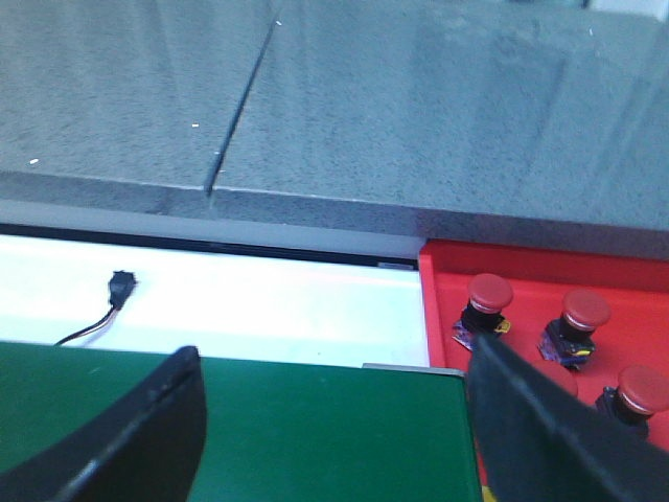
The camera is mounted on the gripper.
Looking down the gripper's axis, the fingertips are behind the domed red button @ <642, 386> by 22 cm.
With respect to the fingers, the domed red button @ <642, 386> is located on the right.
